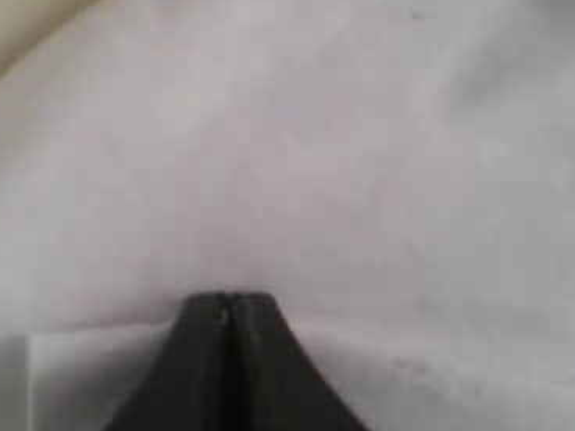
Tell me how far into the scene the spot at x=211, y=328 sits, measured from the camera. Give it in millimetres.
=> Roughly 103 millimetres from the viewpoint.
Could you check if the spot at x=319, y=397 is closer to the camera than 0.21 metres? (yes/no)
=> Yes.
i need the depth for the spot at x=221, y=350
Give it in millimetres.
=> Around 99 millimetres.
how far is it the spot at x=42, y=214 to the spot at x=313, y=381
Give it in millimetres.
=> Straight line: 58 millimetres.
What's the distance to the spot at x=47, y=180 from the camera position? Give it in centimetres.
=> About 12.4 centimetres from the camera.
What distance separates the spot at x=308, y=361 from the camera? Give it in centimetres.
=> I'd estimate 9.6 centimetres.
